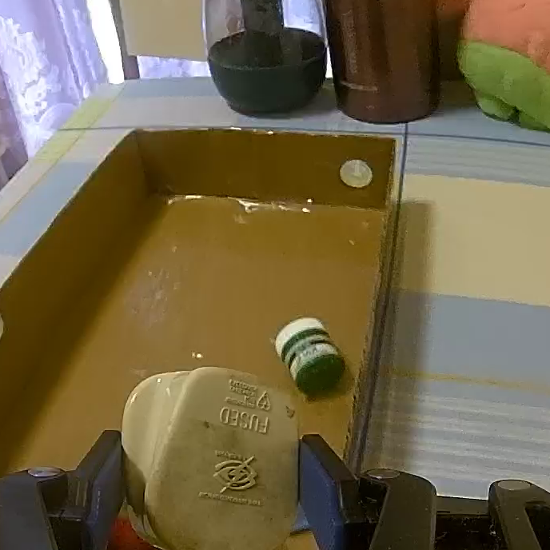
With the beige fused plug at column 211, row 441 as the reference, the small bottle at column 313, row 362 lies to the right in the picture.
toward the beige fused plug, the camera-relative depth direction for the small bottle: closer
